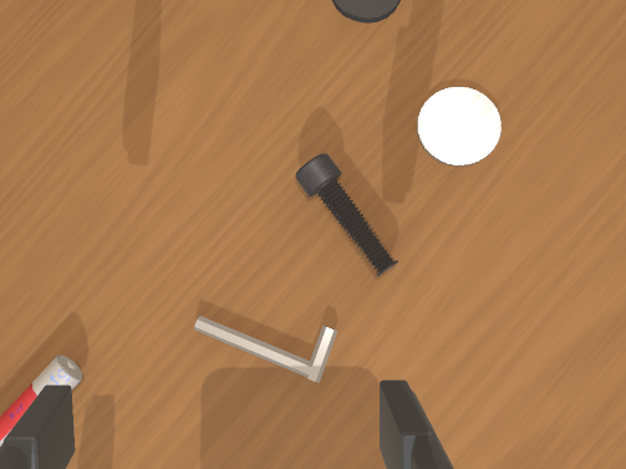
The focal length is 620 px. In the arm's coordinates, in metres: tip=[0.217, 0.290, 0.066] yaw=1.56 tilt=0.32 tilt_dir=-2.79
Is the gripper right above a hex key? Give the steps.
Hex key: pixel (274, 352)
Going straight down, the gripper lands at: (254, 386)
Offset right in the image ≈ 0.007 m
Offset up in the image ≈ 0.010 m
Image right, in the arm's axes = (cos(yaw), sin(yaw)) = (cos(1.56), sin(1.56)) = (0.011, 1.000)
Image up, in the arm's axes = (-sin(yaw), cos(yaw)) = (-1.000, 0.011)
Move = offset right × image right + offset up × image up = 0.007 × (0.011, 1.000) + 0.010 × (-1.000, 0.011) = (-0.010, 0.007) m
Target = tip + move = (0.217, 0.290) + (-0.010, 0.007) = (0.207, 0.297) m
Distance to move = √((-0.010)² + 0.007²) = 0.012 m
Lined up (within 0.02 m)? 0.012 < 0.02, so yes
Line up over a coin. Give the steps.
Coin: pixel (458, 126)
Going straight down, the gripper lands at: (254, 386)
Offset right in the image ≈ 0.065 m
Offset up in the image ≈ 0.077 m
Image right, in the arm's axes = (cos(yaw), sin(yaw)) = (cos(1.56), sin(1.56)) = (0.011, 1.000)
Image up, in the arm's axes = (-sin(yaw), cos(yaw)) = (-1.000, 0.011)
Move = offset right × image right + offset up × image up = 0.065 × (0.011, 1.000) + 0.077 × (-1.000, 0.011) = (-0.076, 0.066) m
Target = tip + move = (0.217, 0.290) + (-0.076, 0.066) = (0.141, 0.356) m
Distance to move = √((-0.076)² + 0.066²) = 0.101 m
Lined up to begin with (within 0.02 m)? 0.101 ≥ 0.02, so no
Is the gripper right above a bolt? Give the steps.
Bolt: pixel (342, 208)
Going straight down, the gripper lands at: (254, 386)
Offset right in the image ≈ 0.028 m
Offset up in the image ≈ 0.052 m
Image right, in the arm's axes = (cos(yaw), sin(yaw)) = (cos(1.56), sin(1.56)) = (0.011, 1.000)
Image up, in the arm's axes = (-sin(yaw), cos(yaw)) = (-1.000, 0.011)
Move = offset right × image right + offset up × image up = 0.028 × (0.011, 1.000) + 0.052 × (-1.000, 0.011) = (-0.052, 0.029) m
Target = tip + move = (0.217, 0.290) + (-0.052, 0.029) = (0.165, 0.319) m
Distance to move = √((-0.052)² + 0.029²) = 0.060 m
Lined up (within 0.02 m)? 0.060 ≥ 0.02, so no
